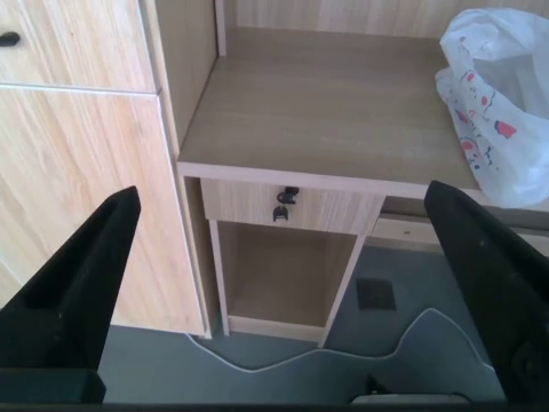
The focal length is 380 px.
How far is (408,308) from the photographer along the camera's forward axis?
1061 millimetres

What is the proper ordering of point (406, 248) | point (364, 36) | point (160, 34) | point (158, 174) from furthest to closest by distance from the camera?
point (406, 248) → point (364, 36) → point (158, 174) → point (160, 34)

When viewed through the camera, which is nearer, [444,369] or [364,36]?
[364,36]

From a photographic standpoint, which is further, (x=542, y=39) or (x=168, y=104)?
(x=542, y=39)

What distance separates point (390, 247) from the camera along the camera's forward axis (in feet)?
3.87

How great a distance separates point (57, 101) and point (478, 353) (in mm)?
1096

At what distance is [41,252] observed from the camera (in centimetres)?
67.5

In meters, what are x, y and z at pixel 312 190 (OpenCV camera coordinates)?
(0.054, -0.022, 0.557)

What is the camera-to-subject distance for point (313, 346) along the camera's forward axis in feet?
3.20

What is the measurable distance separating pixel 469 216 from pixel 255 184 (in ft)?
1.46

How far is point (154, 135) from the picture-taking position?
485 mm

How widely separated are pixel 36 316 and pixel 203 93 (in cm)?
59.9

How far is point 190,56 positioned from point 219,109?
0.312 feet

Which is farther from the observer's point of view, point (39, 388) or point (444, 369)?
point (444, 369)

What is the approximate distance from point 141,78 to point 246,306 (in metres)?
0.65

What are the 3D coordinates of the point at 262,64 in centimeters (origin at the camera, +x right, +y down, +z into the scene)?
(-2.4, -25.9, 69.4)

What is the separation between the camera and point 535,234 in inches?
24.19

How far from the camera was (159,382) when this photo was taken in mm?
885

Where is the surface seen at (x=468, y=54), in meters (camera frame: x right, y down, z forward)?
(0.277, -0.218, 0.567)

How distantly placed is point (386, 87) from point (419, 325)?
2.184 ft

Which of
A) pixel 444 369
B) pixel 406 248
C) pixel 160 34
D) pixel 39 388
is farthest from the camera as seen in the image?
pixel 406 248

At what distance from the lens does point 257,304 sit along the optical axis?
36.88 inches

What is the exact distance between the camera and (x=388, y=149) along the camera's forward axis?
57.1cm
